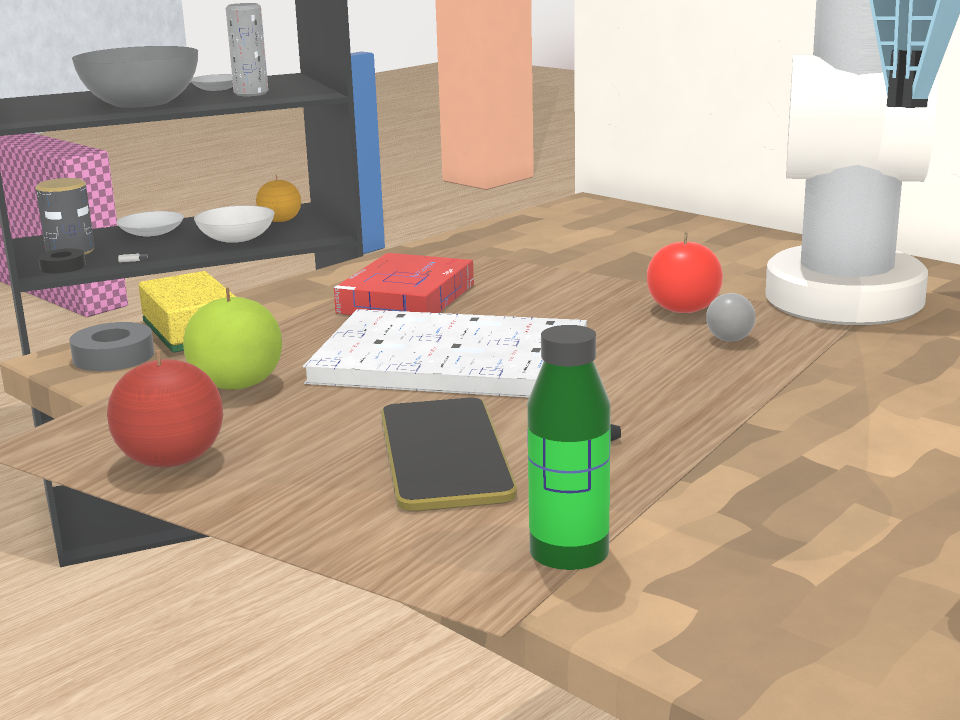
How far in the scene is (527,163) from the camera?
435.3 cm

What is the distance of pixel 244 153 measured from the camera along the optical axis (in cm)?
490.1

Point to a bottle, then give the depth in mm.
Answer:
(568, 453), 701 mm

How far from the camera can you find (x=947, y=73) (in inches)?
47.20

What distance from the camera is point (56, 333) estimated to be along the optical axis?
3.036m

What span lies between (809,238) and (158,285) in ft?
1.863

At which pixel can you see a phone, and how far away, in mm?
[445,455], 853 mm

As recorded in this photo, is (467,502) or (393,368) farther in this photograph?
(393,368)

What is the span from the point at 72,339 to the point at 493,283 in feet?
1.279

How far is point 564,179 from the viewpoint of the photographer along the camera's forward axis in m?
4.353

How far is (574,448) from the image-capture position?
70.0cm

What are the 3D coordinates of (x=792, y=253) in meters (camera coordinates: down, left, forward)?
(-0.097, -0.284, 1.168)

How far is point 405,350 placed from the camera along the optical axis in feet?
3.349

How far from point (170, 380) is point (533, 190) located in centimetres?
345.0

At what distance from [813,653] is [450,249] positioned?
2.521ft

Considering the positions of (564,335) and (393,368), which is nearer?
(564,335)

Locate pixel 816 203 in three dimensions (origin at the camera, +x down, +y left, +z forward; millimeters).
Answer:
(-133, -287, 1097)

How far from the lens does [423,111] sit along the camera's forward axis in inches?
221.46

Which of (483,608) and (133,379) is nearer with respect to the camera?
(483,608)
